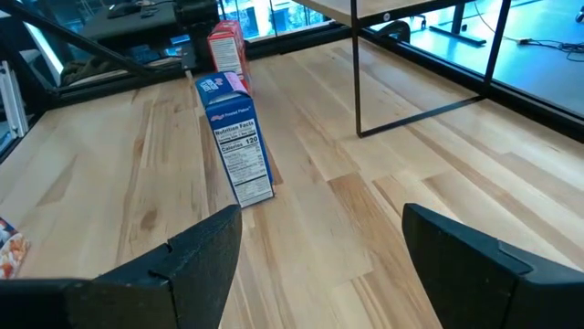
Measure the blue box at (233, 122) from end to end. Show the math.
Real span ~ 13.4 cm
Endpoints: (217, 73), (261, 200)
Apparent span = sqrt((261 - 217)**2 + (200 - 73)**2) = 134 px
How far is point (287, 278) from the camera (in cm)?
24.8
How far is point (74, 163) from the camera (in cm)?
44.3
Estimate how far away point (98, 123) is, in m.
0.541
